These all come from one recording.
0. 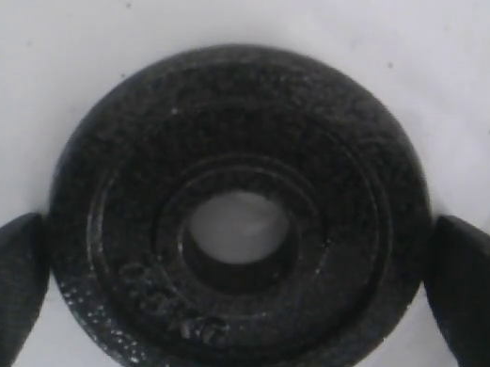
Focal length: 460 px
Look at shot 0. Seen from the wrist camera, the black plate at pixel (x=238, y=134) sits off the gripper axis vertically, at 34 mm up.
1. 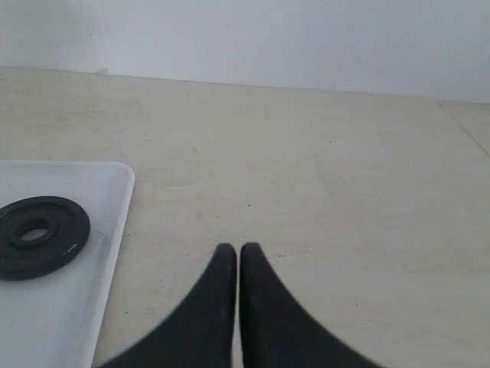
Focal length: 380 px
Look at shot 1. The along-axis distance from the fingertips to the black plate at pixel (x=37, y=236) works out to 203 mm.
